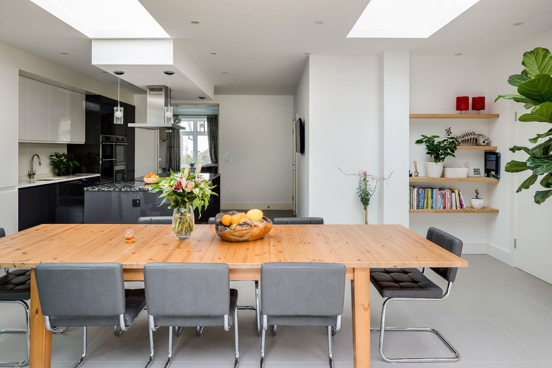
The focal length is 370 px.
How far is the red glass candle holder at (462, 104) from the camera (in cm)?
475.0
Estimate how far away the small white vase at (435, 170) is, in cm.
475.4
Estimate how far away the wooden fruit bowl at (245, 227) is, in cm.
241.4
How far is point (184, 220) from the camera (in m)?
2.48
